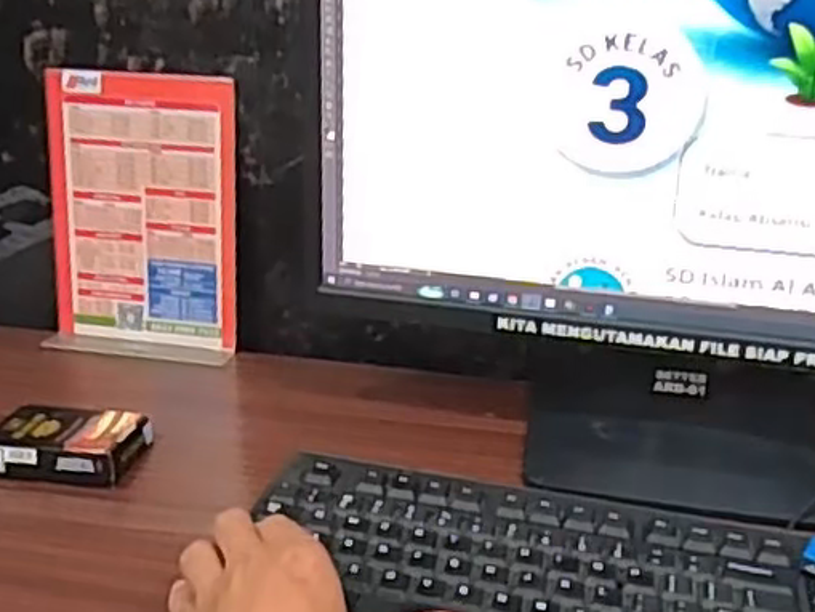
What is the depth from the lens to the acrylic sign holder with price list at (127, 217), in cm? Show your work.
Edges: (140, 73), (138, 357)
Actual size across the view: about 21.9 cm
Apparent size = sqrt((140 - 138)^2 + (357 - 73)^2) = 284 px
Focal length: about 990 px
Depth = focal length * actual size / apparent size = 990 * 21.9 / 284 = 76.3 cm
